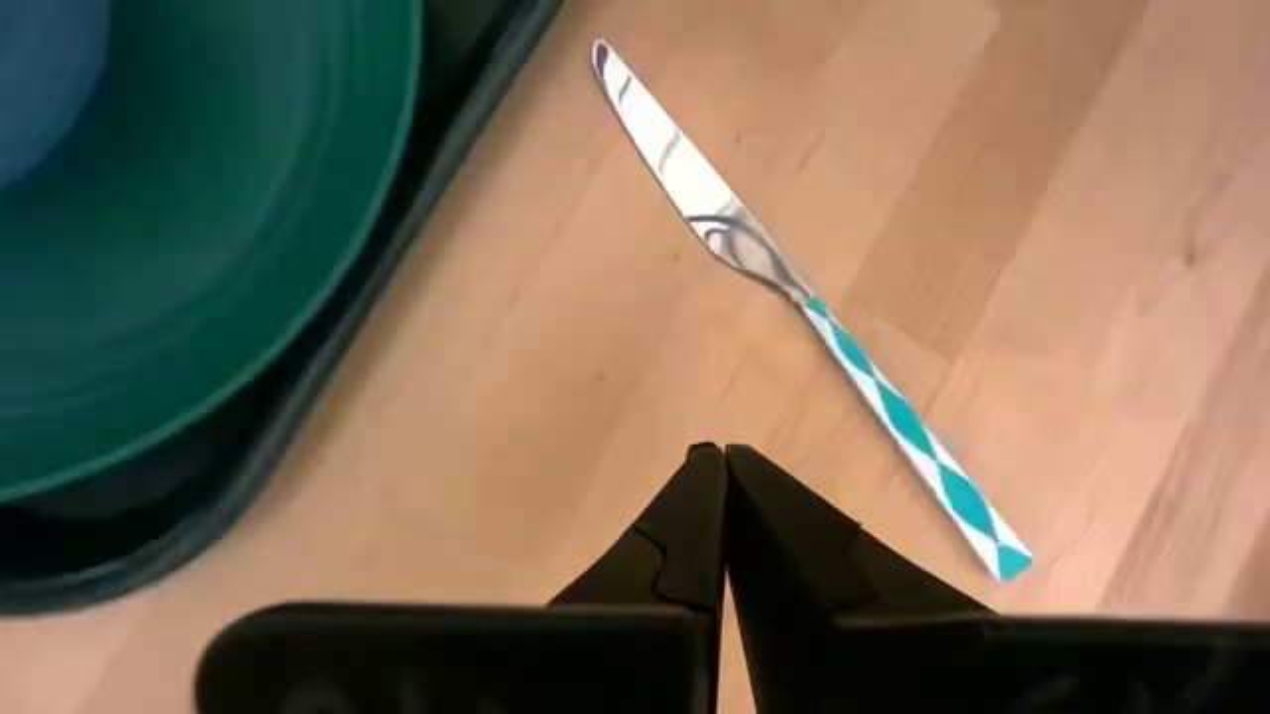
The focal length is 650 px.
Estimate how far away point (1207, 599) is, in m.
0.24
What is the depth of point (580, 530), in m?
0.22
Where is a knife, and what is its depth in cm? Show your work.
Location: (804, 298)
Edges: (594, 70), (1019, 574)
Size in pixels = √((1019 − 594)² + (574 − 70)²) = 659 px
Actual size ≈ 23.4 cm
Distance = focal length × actual size / size in pixels = 650 × 23.4 / 659 = 23.1 cm
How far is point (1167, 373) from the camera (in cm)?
23.9
